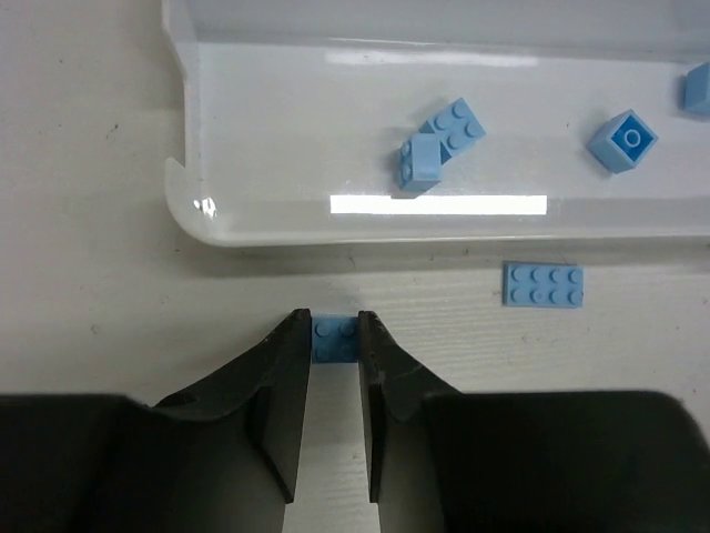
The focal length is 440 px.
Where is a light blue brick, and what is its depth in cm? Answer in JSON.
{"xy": [457, 128], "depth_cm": 15.0}
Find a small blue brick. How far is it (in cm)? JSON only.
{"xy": [530, 283], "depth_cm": 16.4}
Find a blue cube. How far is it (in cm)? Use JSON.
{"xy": [691, 102], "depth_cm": 16.9}
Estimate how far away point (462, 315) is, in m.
0.161
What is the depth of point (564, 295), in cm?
16.6
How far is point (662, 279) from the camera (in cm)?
17.5
